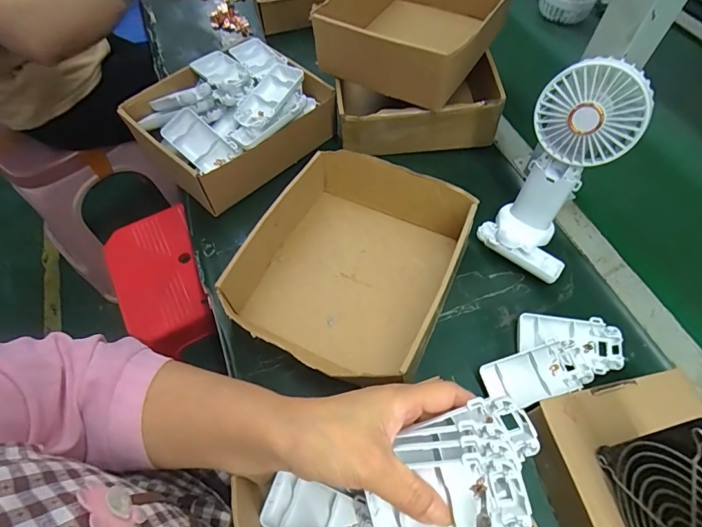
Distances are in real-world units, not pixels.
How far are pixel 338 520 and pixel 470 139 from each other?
443 millimetres

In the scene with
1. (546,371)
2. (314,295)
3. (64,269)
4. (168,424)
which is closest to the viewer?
(168,424)

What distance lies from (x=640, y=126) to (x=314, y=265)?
32.7cm

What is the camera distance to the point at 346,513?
12.29 inches

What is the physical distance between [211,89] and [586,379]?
19.96 inches

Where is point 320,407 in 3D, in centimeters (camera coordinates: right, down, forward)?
(-2.0, 9.4, 26.2)

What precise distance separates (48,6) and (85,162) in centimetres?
44.3

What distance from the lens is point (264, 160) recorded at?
48.3cm

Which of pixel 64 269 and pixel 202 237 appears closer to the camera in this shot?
pixel 202 237

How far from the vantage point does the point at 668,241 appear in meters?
0.499

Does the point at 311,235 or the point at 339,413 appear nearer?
the point at 339,413

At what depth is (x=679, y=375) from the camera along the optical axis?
1.092ft

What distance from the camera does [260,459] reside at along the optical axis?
266mm

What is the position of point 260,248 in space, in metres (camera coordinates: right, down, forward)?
(-0.094, -0.016, 0.420)

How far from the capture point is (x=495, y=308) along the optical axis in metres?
0.422

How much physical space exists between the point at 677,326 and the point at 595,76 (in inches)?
10.26

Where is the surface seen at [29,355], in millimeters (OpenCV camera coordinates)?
(-227, 65, 286)

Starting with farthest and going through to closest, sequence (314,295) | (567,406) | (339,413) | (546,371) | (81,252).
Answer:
(81,252) → (314,295) → (546,371) → (567,406) → (339,413)

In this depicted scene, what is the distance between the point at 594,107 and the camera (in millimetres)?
346

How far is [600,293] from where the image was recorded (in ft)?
1.403

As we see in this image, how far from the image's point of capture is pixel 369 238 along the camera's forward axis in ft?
1.537

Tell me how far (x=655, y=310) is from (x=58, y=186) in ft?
3.801

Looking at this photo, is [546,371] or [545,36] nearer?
[546,371]
